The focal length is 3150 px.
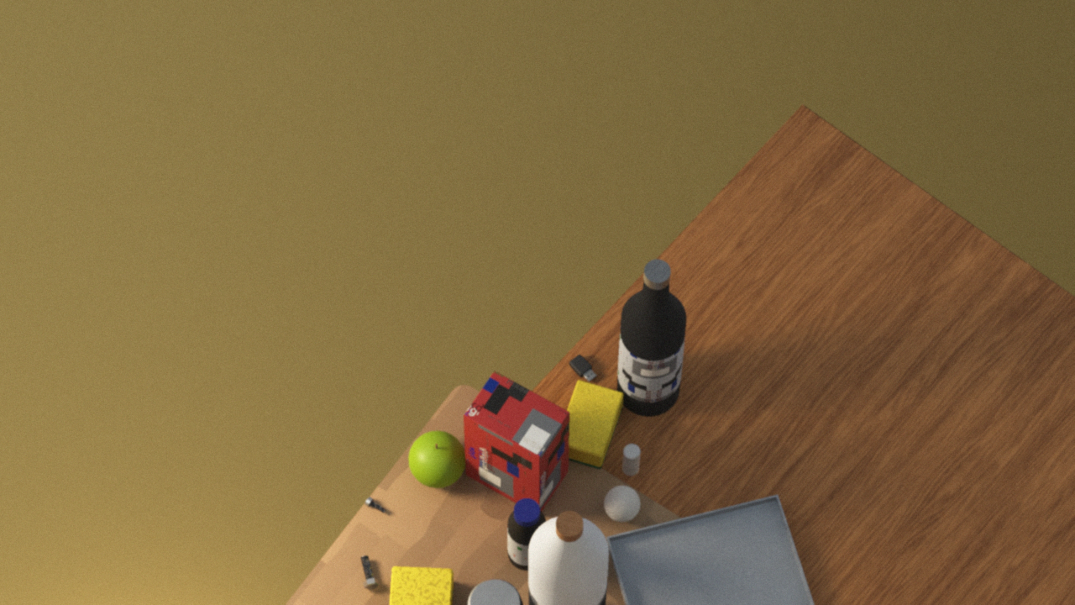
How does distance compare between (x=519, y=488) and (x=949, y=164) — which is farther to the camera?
(x=949, y=164)

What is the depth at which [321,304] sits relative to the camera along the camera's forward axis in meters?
4.566

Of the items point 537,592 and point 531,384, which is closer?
point 537,592

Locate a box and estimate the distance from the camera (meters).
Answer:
(516, 441), 3.594 meters

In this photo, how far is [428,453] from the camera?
3.702 m

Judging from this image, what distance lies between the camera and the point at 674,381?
147.16 inches

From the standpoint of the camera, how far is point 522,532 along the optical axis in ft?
11.857

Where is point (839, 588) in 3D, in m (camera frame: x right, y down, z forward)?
(0.354, 0.335, 3.691)

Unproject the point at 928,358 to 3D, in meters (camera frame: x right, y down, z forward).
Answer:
(0.475, 0.068, 3.830)

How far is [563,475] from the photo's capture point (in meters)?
3.746

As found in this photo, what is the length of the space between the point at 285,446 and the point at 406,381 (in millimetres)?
198

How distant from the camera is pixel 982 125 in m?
4.708

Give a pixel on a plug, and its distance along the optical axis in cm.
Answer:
(582,368), 381.1 cm

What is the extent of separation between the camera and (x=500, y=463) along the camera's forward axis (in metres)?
3.664

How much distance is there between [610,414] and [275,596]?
801 millimetres

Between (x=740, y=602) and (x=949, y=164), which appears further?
(x=949, y=164)

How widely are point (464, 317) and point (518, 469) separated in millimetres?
929

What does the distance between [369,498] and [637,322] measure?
39.4cm

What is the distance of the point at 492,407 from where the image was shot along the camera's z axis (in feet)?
11.857
